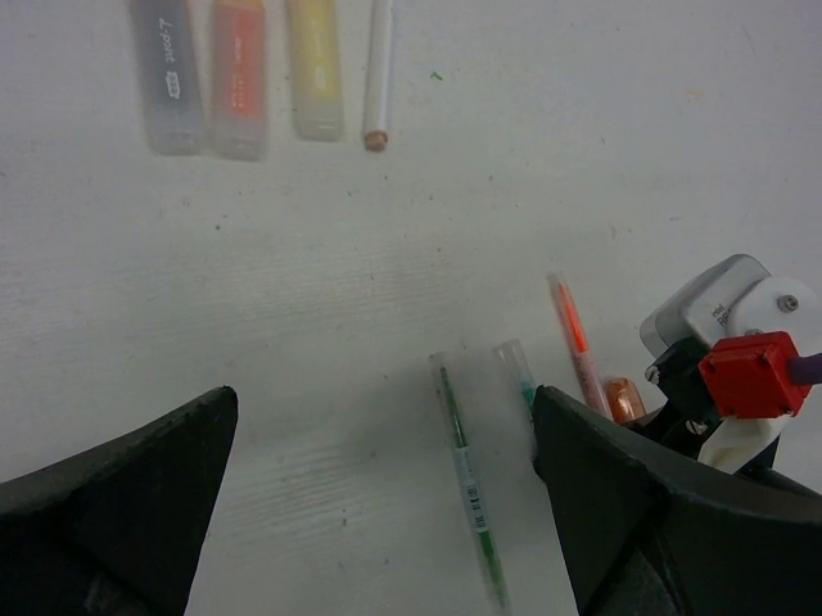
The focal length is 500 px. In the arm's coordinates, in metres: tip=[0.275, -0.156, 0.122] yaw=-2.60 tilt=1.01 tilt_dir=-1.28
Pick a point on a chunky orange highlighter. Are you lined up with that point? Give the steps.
Chunky orange highlighter: pixel (249, 71)
Going straight down, the gripper lands at: (316, 385)
Offset right in the picture ≈ -0.040 m
Offset up in the picture ≈ 0.155 m
Picture right, in the arm's axes = (cos(yaw), sin(yaw)) = (cos(-2.60), sin(-2.60)) = (-0.857, -0.516)
Picture up, in the arm's axes = (-sin(yaw), cos(yaw)) = (0.516, -0.857)
Move = offset right · picture right + offset up · picture up = -0.040 · (-0.857, -0.516) + 0.155 · (0.516, -0.857) = (0.114, -0.112) m
Goal = tip + move = (0.275, -0.156) + (0.114, -0.112) = (0.389, -0.268) m
Distance to move = √(0.114² + (-0.112)²) = 0.160 m
Lined up (within 0.02 m)? 0.160 ≥ 0.02, so no
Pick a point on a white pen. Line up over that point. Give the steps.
White pen: pixel (378, 93)
Going straight down, the gripper lands at: (316, 385)
Offset right in the picture ≈ 0.029 m
Offset up in the picture ≈ 0.163 m
Picture right, in the arm's axes = (cos(yaw), sin(yaw)) = (cos(-2.60), sin(-2.60)) = (-0.857, -0.516)
Picture up, in the arm's axes = (-sin(yaw), cos(yaw)) = (0.516, -0.857)
Move = offset right · picture right + offset up · picture up = 0.029 · (-0.857, -0.516) + 0.163 · (0.516, -0.857) = (0.059, -0.155) m
Goal = tip + move = (0.275, -0.156) + (0.059, -0.155) = (0.334, -0.311) m
Distance to move = √(0.059² + (-0.155)²) = 0.166 m
Lined up before moving (within 0.02 m)? 0.166 ≥ 0.02, so no
